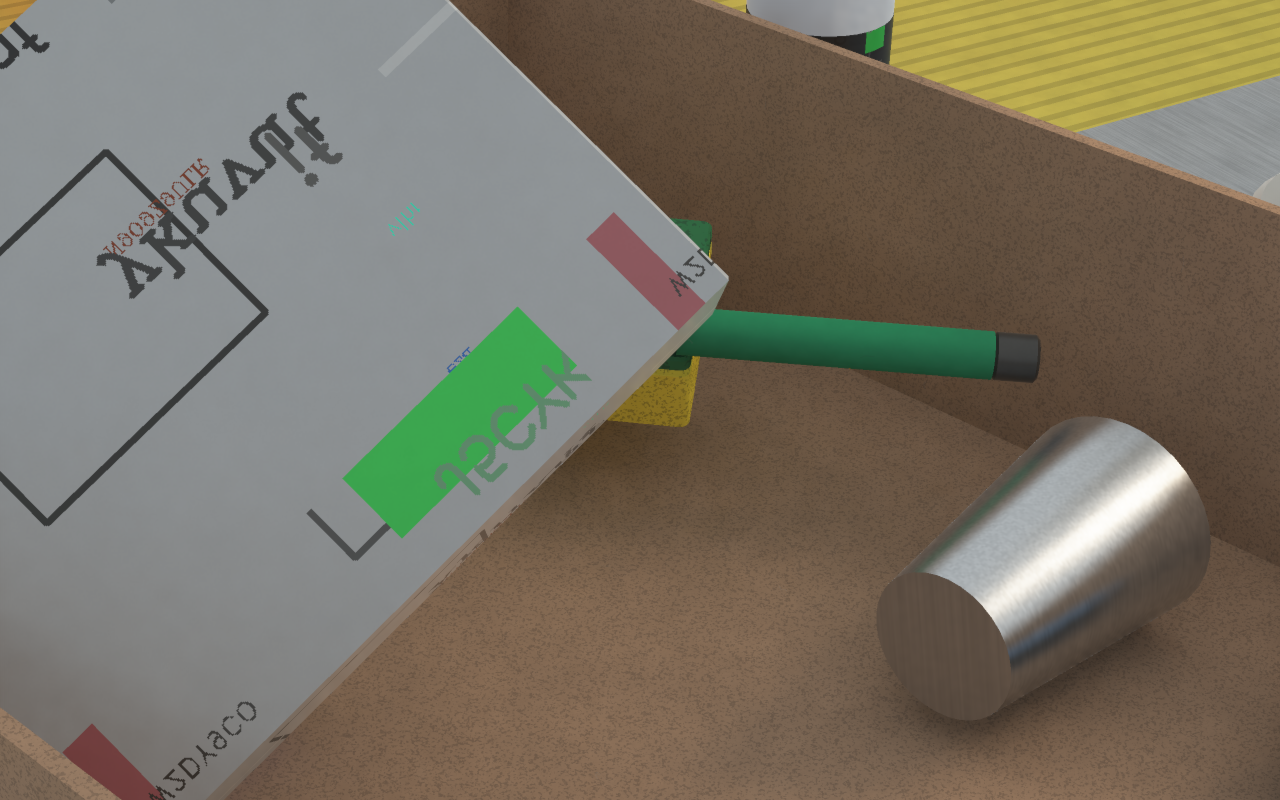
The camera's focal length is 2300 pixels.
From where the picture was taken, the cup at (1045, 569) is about 63.4 centimetres away.
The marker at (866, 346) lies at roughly 70.7 centimetres from the camera.
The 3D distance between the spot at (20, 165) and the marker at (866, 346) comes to 26.6 centimetres.
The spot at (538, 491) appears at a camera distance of 75.5 centimetres.
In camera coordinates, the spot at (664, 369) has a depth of 72.4 centimetres.
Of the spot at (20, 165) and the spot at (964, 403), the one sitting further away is the spot at (964, 403).
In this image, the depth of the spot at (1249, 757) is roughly 65.1 centimetres.
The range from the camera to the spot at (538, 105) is 57.3 centimetres.
